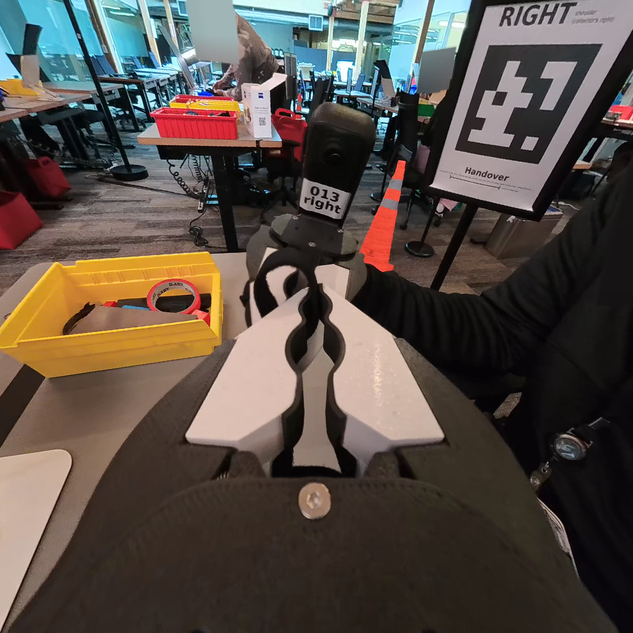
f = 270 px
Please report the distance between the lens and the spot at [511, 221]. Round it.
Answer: ~2.1 m
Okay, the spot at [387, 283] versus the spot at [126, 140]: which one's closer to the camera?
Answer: the spot at [387, 283]
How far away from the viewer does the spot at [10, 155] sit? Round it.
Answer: ~2.3 m
